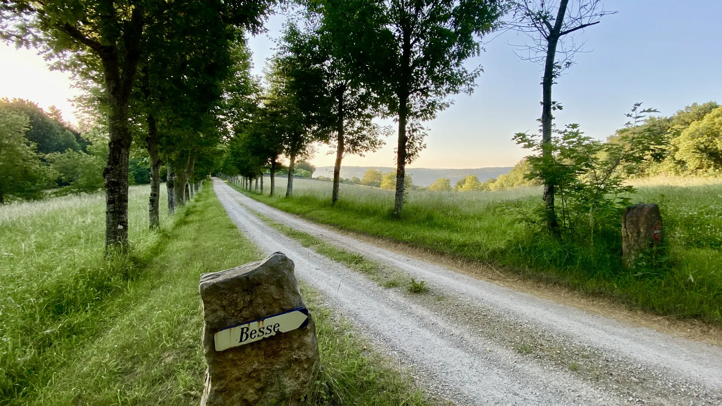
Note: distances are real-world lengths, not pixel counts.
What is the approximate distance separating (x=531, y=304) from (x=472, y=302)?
0.95 m

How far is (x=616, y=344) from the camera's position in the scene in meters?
3.09

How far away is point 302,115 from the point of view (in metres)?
15.5

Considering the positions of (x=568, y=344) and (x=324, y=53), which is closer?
(x=568, y=344)

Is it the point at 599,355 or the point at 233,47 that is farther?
the point at 233,47

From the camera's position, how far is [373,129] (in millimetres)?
15297

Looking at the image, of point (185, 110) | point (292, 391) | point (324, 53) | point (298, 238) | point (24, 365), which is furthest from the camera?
point (324, 53)

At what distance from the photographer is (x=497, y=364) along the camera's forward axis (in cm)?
279

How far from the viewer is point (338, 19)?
958cm

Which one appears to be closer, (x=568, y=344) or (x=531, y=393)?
(x=531, y=393)

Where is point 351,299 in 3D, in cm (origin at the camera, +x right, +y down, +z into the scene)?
(-16, 168, 441)

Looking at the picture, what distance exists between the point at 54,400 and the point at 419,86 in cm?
1192

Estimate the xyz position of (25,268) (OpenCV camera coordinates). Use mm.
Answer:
(-5997, 1171, 4512)

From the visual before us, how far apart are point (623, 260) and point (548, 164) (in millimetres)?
2311

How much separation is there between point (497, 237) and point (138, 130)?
1235cm

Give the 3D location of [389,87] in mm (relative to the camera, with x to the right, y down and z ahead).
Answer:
(1160, -4725, 10328)

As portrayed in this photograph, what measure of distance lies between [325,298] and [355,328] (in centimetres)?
111

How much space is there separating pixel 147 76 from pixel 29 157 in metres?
26.3

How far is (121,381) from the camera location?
2.49 metres

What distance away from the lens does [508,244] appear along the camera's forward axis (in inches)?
243

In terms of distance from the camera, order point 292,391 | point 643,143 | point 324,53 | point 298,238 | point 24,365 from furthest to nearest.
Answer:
point 324,53 → point 298,238 → point 643,143 → point 24,365 → point 292,391

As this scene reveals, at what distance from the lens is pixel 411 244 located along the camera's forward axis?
7.79 meters

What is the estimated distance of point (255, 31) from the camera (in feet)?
18.7
